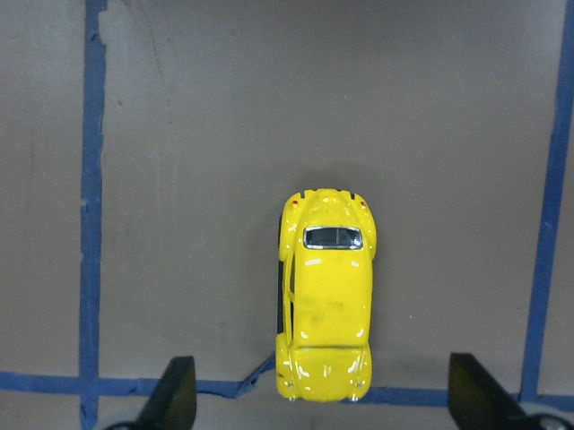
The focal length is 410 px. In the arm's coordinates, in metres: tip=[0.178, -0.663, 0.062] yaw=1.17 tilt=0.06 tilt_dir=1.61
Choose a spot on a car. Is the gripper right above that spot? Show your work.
Car: at (327, 232)
Spot straight below the gripper: (312, 341)
Gap right in the picture: about 0.008 m
Gap up in the picture: about 0.049 m
Picture right, in the arm's axes = (cos(yaw), sin(yaw)) = (cos(1.17), sin(1.17)) = (0.390, 0.921)
Picture up, in the arm's axes = (-sin(yaw), cos(yaw)) = (-0.921, 0.390)
Move = gap right * picture right + gap up * picture up = 0.008 * (0.390, 0.921) + 0.049 * (-0.921, 0.390) = (-0.042, 0.026) m
New position = tip + move = (0.178, -0.663) + (-0.042, 0.026) = (0.136, -0.637) m
Distance to move = sqrt((-0.042)^2 + 0.026^2) = 0.049 m
Lined up (within 0.02 m)? 0.049 >= 0.02, so no
